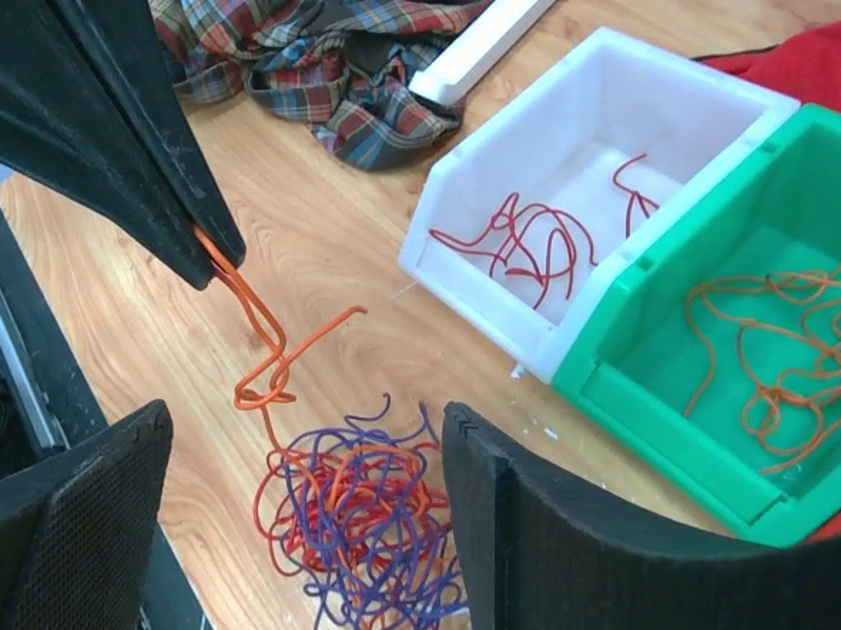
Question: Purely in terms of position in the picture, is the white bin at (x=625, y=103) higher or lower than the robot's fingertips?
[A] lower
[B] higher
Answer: B

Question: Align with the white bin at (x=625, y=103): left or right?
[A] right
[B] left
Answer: A

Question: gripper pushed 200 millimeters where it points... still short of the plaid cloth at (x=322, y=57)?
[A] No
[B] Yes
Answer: B

